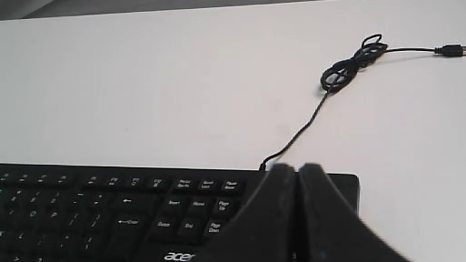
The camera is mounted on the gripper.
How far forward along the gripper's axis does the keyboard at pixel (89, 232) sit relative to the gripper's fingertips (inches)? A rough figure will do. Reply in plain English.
The fingertips would draw level with the keyboard at pixel (89, 232) after a forward move of 7 in.
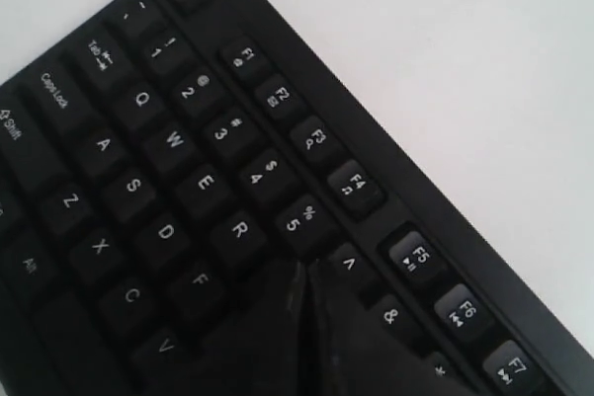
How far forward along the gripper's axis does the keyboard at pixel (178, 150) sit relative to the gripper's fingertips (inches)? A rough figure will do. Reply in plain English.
The fingertips would draw level with the keyboard at pixel (178, 150) after a forward move of 2 in.
